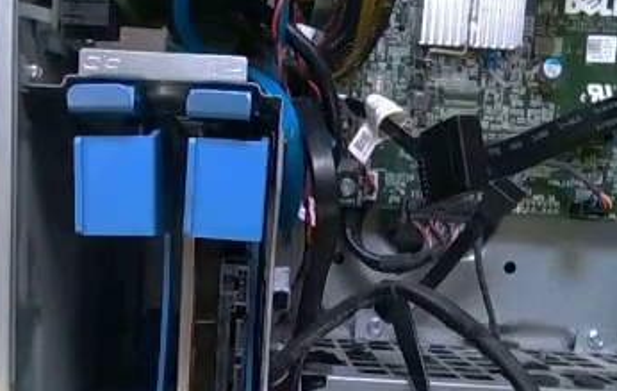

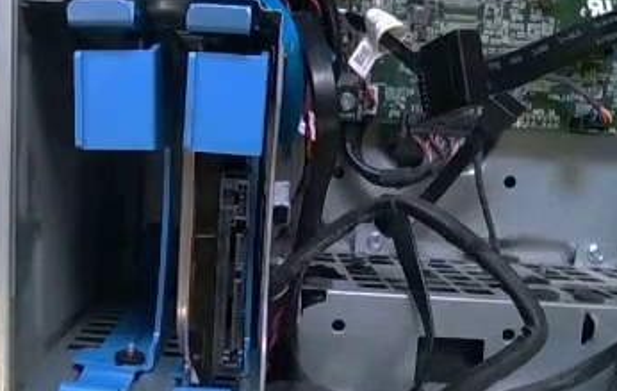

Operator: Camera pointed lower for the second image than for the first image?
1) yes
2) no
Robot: 1)
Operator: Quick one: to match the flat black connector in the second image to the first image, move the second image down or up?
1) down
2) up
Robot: 1)
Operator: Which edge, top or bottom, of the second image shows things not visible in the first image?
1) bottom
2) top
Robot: 1)
